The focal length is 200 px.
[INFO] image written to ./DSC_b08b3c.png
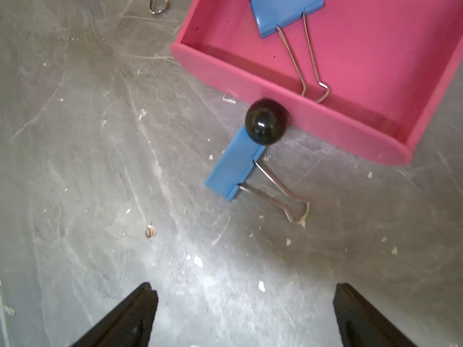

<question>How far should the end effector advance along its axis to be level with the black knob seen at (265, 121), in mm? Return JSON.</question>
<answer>{"answer_mm": 77}</answer>
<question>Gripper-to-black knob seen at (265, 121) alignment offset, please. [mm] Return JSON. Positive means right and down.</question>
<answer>{"right_mm": 15, "down_mm": -60}</answer>
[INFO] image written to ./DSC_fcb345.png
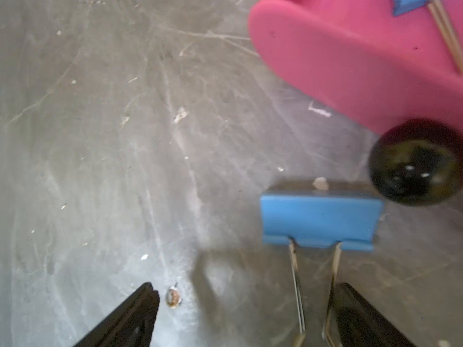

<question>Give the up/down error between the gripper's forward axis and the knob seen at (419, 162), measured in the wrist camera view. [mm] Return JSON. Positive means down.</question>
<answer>{"down_mm": -62}</answer>
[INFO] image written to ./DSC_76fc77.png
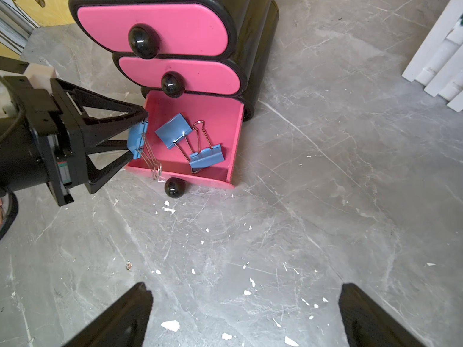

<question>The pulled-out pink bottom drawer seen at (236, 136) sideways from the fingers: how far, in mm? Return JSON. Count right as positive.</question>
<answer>{"right_mm": -9}</answer>
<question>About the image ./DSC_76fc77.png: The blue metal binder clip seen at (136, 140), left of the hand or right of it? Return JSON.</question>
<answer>{"answer": "left"}</answer>
